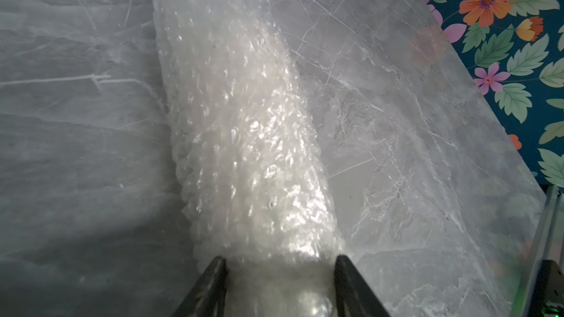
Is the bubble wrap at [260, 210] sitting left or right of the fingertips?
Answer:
Left, that's it.
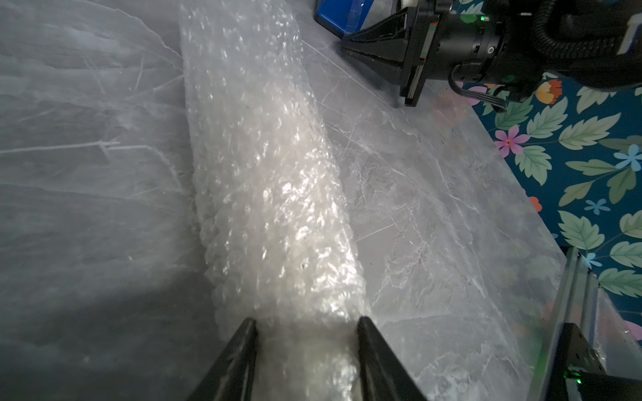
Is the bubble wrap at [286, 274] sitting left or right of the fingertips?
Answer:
Left, that's it.
